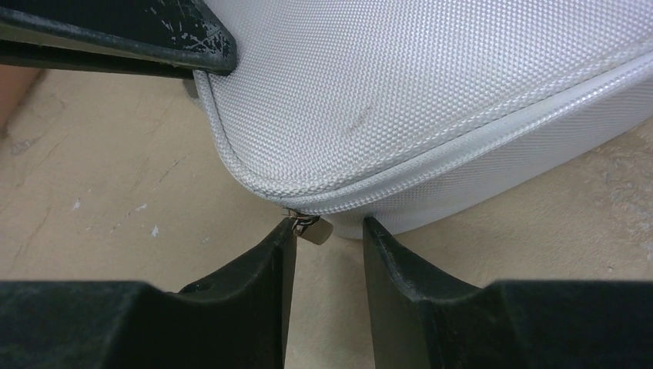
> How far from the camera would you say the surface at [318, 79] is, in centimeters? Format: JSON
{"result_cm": 11.5}
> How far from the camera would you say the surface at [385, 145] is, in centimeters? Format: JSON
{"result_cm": 10.0}
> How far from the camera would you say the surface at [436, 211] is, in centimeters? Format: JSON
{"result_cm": 15.6}
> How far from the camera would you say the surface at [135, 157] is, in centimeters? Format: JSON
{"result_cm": 23.6}
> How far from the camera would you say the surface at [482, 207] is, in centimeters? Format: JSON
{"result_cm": 17.6}
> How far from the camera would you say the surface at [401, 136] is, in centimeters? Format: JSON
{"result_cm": 9.9}
